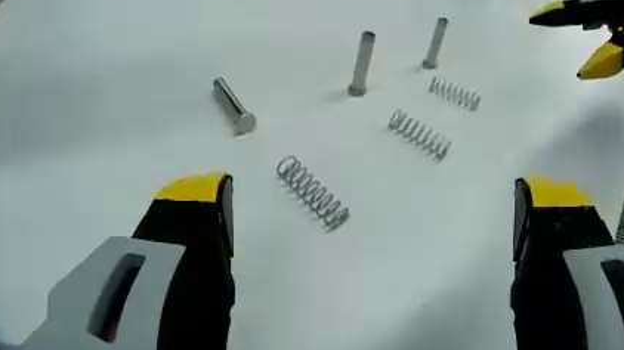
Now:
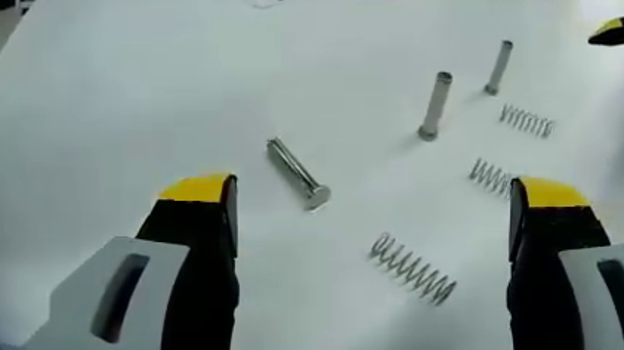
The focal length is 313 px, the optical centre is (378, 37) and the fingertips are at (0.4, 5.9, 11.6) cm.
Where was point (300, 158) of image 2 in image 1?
[239, 97]
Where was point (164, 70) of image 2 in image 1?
[142, 30]
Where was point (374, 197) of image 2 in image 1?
[296, 132]
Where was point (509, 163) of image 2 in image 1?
[431, 122]
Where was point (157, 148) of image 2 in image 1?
[124, 87]
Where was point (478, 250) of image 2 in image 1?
[386, 190]
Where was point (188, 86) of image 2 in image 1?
[159, 42]
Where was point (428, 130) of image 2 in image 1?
[357, 88]
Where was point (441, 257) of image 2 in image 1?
[345, 189]
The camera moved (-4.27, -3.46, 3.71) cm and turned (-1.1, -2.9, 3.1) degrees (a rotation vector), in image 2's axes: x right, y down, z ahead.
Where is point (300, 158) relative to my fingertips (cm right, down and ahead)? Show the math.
Match in image 1: (239, 97)
Lens distortion: significant, but it mostly cancels in the depth
Without the rotation = (239, 97) rotated by (1.1, 2.9, -3.1) degrees = (261, 96)
Parallax in y = 96 - 158 = -62 px
Pixels from centre = 96 - 37 = 59 px
Depth = (focal length * move down - pixels from centre * move ahead) / parallax = (313 * (-3.46) - 59 * 3.71) / (-62) = (-1082.98 - 218.89) / (-62) = -1301.87 / (-62) = 21.0 cm
Right of the camera ≈ -5.7 cm
Down from the camera ≈ 8.9 cm
Offset = (right, down, depth) - fingertips = (-5.7, 8.9, 21.0) - (0.4, 5.9, 11.6) = (-6.1, 3.0, 9.4) cm
Between the fingers? no
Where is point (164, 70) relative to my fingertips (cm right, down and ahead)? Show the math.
Match in image 1: (142, 30)
Lens distortion: too large to triangulate
Depth ≈ 26.4 cm
Right of the camera ≈ -21.8 cm
Down from the camera ≈ 3.4 cm
Offset = (right, down, depth) - fingertips = (-21.8, 3.4, 26.4) - (0.4, 5.9, 11.6) = (-22.2, -2.5, 14.8) cm
Between the fingers? no
